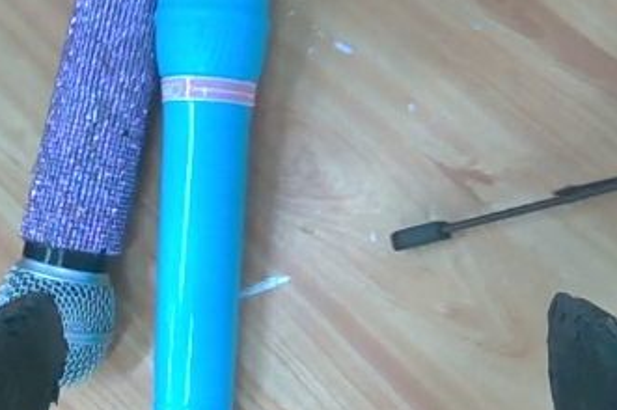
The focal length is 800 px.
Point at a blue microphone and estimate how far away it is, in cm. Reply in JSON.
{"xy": [211, 10], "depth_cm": 29.9}
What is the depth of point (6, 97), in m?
0.371
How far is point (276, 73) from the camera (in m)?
0.337
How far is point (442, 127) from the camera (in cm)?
31.8
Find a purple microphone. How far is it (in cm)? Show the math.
Location: (107, 79)
Edge pixels: (57, 79), (152, 104)
Size in pixels = sqrt((152 - 57)**2 + (104 - 79)**2) = 98 px
Physical size ~ 3.9 cm
Distance = focal length * physical size / size in pixels = 800 * 3.9 / 98 = 31.8 cm
